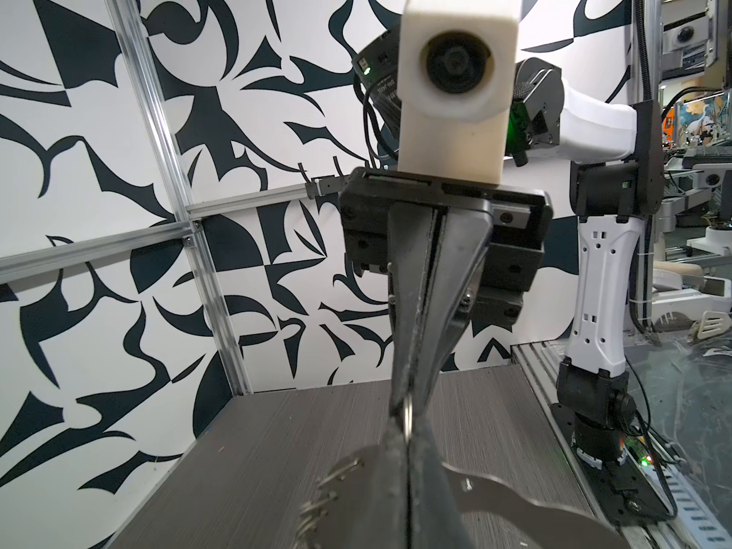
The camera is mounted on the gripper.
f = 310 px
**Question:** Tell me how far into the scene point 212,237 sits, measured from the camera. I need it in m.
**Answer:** Roughly 0.81 m.

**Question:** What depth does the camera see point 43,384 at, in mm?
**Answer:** 525 mm from the camera.

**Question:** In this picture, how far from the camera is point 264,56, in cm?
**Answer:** Around 67 cm.

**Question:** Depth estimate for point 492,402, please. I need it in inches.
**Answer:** It's about 23 in away.

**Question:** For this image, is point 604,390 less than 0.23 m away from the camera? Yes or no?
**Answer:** no

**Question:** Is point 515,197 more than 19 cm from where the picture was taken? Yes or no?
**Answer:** no

